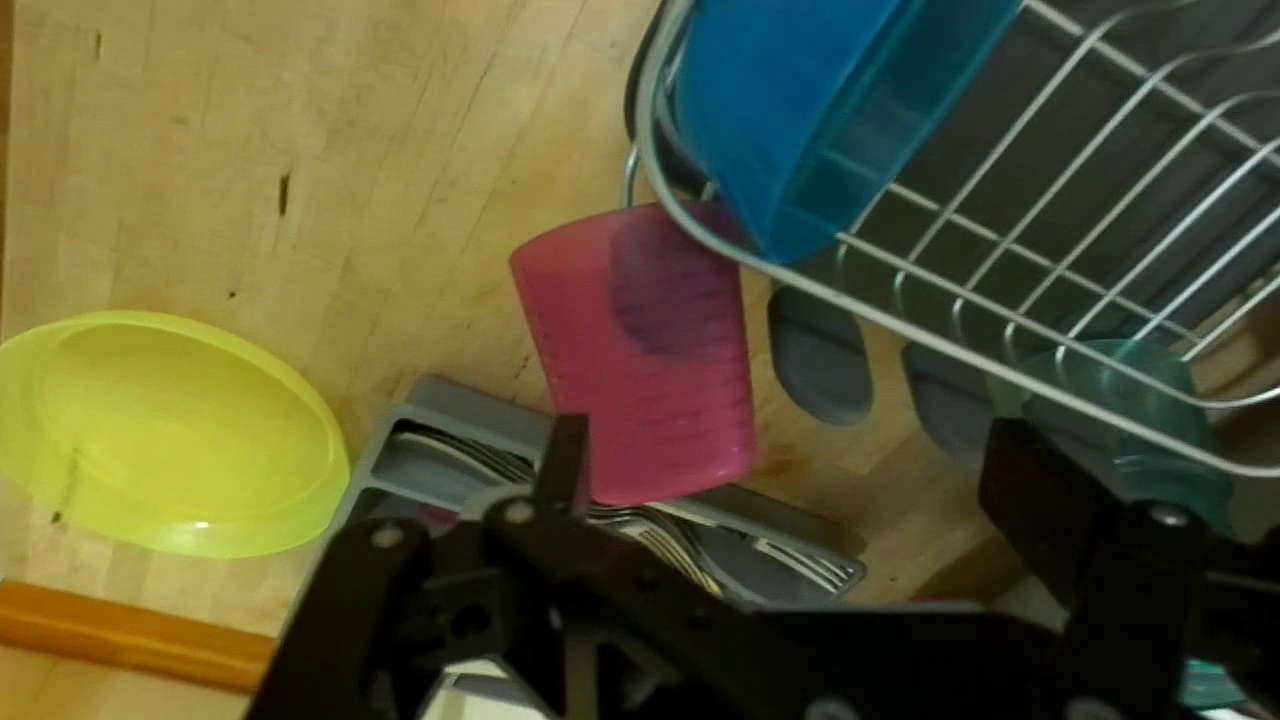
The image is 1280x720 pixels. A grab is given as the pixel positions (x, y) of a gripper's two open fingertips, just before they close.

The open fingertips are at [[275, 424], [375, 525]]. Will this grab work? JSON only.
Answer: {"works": false, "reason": "off_balance"}

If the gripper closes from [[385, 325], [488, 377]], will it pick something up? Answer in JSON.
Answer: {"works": false, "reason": "misses"}

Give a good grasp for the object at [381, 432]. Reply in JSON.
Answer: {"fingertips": [[394, 382], [487, 492]]}

